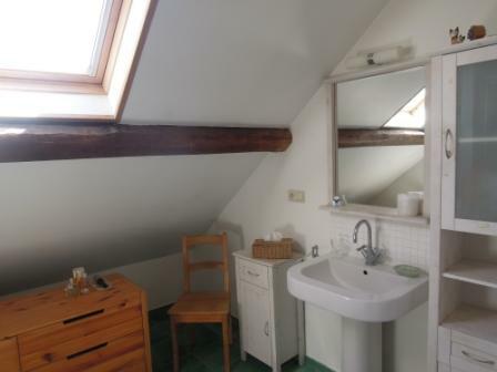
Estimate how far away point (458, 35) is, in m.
1.342
